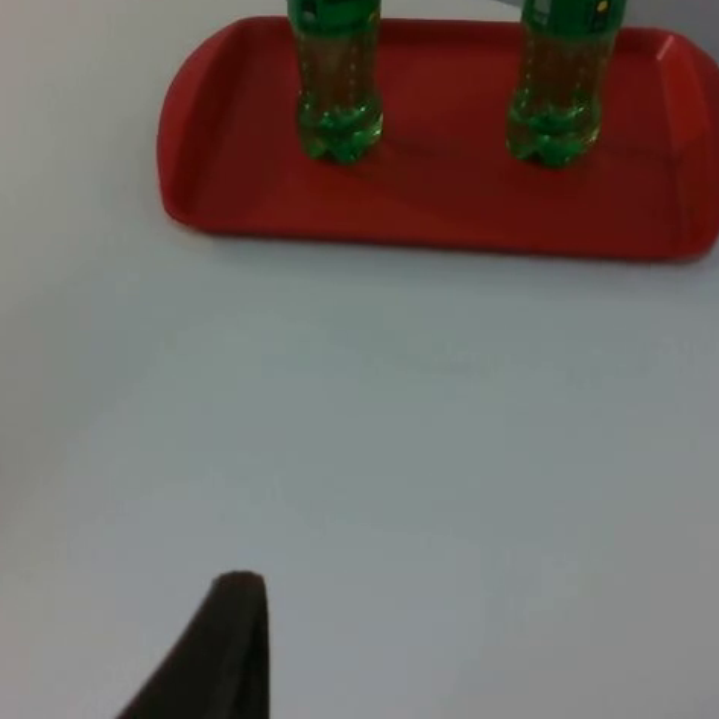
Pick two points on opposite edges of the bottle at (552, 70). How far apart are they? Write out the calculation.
Physical size ~ 5.0 cm
Endpoints: (522, 65), (601, 80)
Size in pixels = sqrt((601 - 522)**2 + (80 - 65)**2) = 80 px
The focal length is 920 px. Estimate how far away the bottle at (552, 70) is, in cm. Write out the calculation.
Depth = focal length * physical size / size in pixels = 920 * 5.0 / 80 = 57.5 cm
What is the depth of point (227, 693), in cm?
8.4
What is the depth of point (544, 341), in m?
0.528
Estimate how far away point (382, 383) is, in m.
0.514
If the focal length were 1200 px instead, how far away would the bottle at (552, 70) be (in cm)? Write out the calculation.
Depth = focal length * physical size / size in pixels = 1200 * 5.0 / 80 = 75.0 cm
